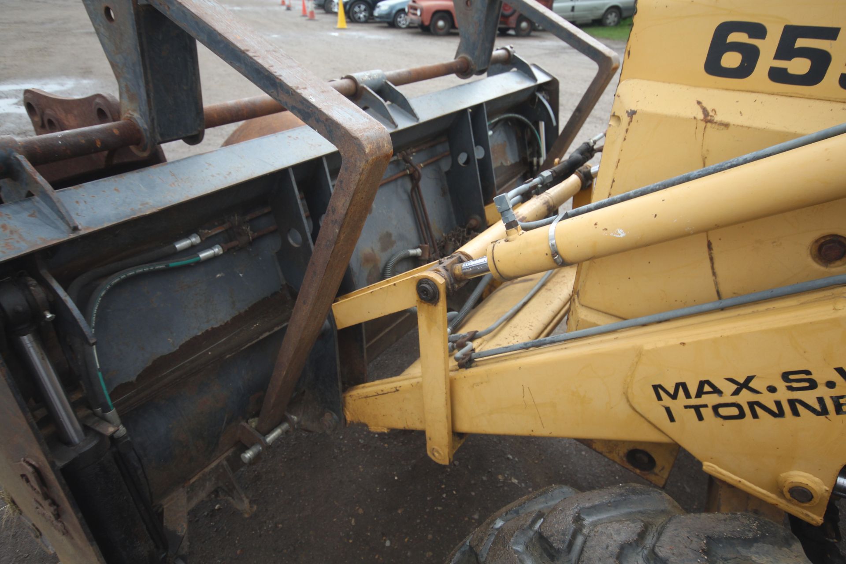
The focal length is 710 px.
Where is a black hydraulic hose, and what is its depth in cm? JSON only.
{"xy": [95, 306], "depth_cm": 170.3}
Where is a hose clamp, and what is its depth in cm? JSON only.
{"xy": [552, 240], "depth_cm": 145.7}
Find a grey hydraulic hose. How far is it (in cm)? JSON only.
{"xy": [501, 319], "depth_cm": 204.3}
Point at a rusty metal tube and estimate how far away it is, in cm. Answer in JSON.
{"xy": [78, 141], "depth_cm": 166.4}
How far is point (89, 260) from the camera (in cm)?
171.3
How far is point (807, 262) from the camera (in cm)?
129.2
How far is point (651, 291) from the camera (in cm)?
149.2
